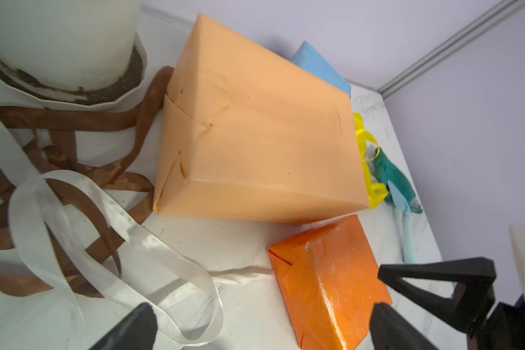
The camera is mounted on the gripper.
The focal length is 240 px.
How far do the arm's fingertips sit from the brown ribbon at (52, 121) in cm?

That's about 29.1 cm.

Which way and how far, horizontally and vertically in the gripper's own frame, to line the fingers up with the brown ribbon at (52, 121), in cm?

It's 22.4 cm to the left and 3.1 cm up.

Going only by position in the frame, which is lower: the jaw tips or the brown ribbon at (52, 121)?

The jaw tips are lower in the frame.

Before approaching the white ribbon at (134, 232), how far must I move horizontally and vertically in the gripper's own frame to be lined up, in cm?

To center the white ribbon at (134, 232) on the tool axis, the gripper moves 14.6 cm to the left and 7.5 cm down.

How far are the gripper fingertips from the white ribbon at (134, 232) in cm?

Estimated at 22.1 cm.

